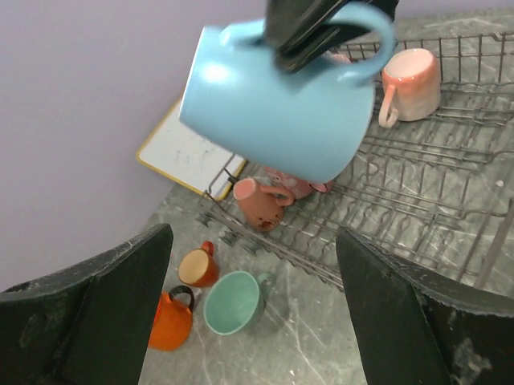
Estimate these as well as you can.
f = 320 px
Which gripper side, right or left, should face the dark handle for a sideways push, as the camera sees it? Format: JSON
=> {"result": "left"}
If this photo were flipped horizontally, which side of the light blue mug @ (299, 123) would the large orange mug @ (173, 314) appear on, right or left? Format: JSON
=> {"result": "right"}
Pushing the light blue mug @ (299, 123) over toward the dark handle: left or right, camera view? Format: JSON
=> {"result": "left"}
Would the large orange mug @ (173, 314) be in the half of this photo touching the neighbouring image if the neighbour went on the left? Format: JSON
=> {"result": "yes"}
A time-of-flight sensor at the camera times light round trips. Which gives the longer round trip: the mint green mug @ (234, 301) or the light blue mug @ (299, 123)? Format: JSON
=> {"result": "the mint green mug"}
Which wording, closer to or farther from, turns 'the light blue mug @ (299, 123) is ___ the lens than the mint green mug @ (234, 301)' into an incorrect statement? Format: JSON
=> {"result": "farther from"}
